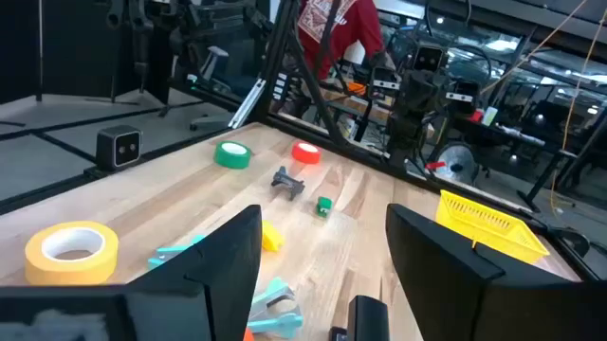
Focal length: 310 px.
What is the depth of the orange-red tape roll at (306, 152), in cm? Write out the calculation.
Physical size ≈ 5.7 cm
Edges: (292, 152), (320, 152)
Size in the image = 320 - 292 = 28 px
Distance = focal length · physical size / size in the image = 310 · 5.7 / 28 = 63.1 cm
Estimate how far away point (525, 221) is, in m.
0.69
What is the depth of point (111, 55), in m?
2.72
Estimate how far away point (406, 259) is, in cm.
10.0
